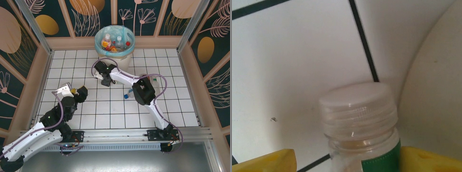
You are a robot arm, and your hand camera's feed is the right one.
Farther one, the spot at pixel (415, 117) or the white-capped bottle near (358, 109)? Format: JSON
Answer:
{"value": "spot at pixel (415, 117)"}
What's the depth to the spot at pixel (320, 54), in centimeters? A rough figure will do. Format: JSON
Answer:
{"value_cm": 11}
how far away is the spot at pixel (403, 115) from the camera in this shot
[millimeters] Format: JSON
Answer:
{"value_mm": 132}
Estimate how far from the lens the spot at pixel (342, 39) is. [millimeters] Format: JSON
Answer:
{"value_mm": 112}
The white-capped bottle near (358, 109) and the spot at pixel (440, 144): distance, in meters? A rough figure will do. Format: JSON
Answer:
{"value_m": 0.05}
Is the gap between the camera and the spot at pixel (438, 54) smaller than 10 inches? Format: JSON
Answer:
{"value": true}
